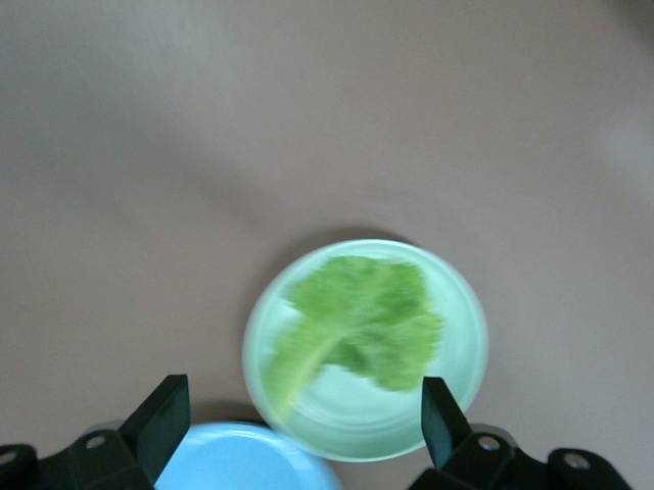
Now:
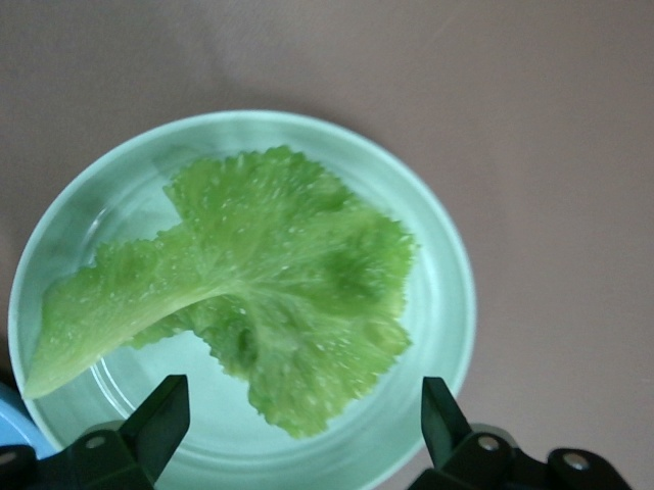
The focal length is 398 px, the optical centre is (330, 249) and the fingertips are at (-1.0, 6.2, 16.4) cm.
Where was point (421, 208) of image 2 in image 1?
[411, 252]
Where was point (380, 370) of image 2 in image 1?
[434, 341]
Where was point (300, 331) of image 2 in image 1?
[382, 339]
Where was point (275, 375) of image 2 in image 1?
[382, 367]
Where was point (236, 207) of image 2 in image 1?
[324, 296]
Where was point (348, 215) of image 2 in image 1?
[379, 272]
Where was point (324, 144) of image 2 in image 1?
[351, 248]
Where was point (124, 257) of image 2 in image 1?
[288, 343]
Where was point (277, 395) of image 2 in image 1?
[388, 376]
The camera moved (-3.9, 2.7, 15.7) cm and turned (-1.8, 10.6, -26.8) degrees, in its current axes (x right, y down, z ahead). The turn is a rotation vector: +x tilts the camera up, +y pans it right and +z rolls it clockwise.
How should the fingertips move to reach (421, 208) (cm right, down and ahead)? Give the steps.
In image 1: (411, 252)
Lens distortion: small
Corrected for the turn = (411, 252) rotated by (1.8, -10.6, 26.8) degrees = (332, 259)
Disparity in x = 332 - 421 = -89 px
Pixels from centre = 332 - 330 = 2 px
Depth = (focal length · move right - pixels from centre · move ahead) / disparity = (398 · (-3.9) - 2 · 15.7) / (-89) = (-1552.2 - 31.4) / (-89) = -1583.6 / (-89) = 17.8 cm
Right of the camera = (x - centre x) · depth / focal length = (421 - 330) · 17.8 / 398 = 4.1 cm
Down from the camera = (y - centre y) · depth / focal length = (208 - 249) · 17.8 / 398 = -1.8 cm
Offset = (right, down, depth) - fingertips = (4.1, -1.8, 17.8) - (-1.0, 6.2, 16.4) = (5.1, -8.0, 1.4) cm
Would the fingertips close on that exact spot? no
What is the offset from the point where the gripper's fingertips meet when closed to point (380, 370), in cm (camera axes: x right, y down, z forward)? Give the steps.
In image 1: (434, 341)
Lens distortion: small
Corrected for the turn = (434, 341) rotated by (1.8, -10.6, 26.8) degrees = (312, 346)
Disparity in x = 312 - 380 = -68 px
Pixels from centre = 312 - 330 = -18 px
Depth = (focal length · move right - pixels from centre · move ahead) / disparity = (398 · (-3.9) - (-18) · 15.7) / (-68) = (-1552.2 - (-282.6)) / (-68) = -1269.6 / (-68) = 18.7 cm
Right of the camera = (x - centre x) · depth / focal length = (380 - 330) · 18.7 / 398 = 2.3 cm
Down from the camera = (y - centre y) · depth / focal length = (370 - 249) · 18.7 / 398 = 5.7 cm
Offset = (right, down, depth) - fingertips = (2.3, 5.7, 18.7) - (-1.0, 6.2, 16.4) = (3.3, -0.5, 2.3) cm
Would the fingertips close on that exact spot? no
